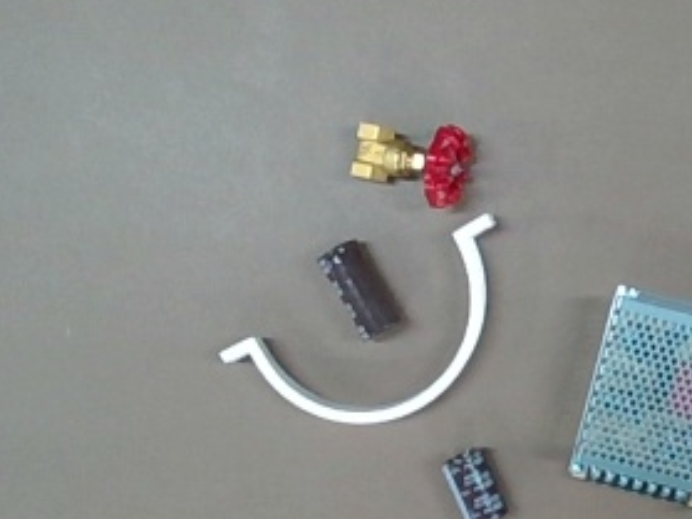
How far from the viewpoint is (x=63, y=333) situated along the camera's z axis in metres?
0.698

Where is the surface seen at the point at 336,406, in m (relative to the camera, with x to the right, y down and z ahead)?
(-0.006, 0.098, 0.646)

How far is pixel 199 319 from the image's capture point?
2.220 ft

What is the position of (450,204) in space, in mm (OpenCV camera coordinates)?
(66, -34, 608)

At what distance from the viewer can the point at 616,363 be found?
1.914 ft

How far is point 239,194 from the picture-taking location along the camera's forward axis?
66.8cm

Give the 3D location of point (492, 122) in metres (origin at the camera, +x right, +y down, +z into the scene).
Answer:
(0.096, -0.088, 0.630)

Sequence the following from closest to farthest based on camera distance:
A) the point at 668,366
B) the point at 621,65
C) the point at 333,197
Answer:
the point at 668,366 < the point at 621,65 < the point at 333,197

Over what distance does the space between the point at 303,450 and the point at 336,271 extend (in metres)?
0.128

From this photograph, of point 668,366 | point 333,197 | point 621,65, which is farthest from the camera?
point 333,197

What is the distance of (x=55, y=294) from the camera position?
2.289 feet

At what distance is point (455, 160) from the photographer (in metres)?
0.597

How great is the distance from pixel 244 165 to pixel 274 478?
21.1 centimetres

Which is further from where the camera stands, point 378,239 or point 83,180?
point 83,180

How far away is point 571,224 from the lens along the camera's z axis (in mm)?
619

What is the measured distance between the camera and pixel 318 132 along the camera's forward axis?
65.5 cm

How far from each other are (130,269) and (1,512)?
19.8 cm

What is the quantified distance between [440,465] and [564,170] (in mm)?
213

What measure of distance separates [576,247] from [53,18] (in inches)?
14.67

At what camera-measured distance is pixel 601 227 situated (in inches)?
24.21

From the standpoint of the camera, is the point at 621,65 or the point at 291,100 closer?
the point at 621,65

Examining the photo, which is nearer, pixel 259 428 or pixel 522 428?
pixel 522 428

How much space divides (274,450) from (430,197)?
0.207 metres
